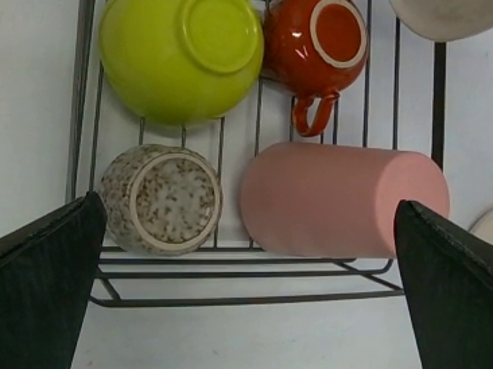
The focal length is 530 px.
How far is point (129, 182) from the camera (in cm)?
30.1
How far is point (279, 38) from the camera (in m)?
0.36
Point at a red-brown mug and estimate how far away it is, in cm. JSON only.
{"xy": [317, 41], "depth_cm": 35.5}
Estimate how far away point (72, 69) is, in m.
0.35
